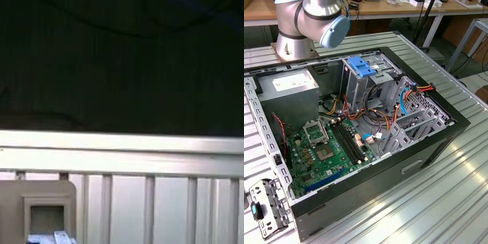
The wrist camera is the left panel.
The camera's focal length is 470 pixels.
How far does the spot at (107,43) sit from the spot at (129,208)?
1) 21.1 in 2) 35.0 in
2
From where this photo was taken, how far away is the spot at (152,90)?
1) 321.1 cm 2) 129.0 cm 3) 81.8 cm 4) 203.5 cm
2
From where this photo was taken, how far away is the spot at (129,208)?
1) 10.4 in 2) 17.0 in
2
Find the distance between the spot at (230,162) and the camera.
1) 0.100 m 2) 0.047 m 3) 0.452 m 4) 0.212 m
3
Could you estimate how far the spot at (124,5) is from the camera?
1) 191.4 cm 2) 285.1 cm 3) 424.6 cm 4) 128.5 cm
4
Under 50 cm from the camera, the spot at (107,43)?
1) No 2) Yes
1
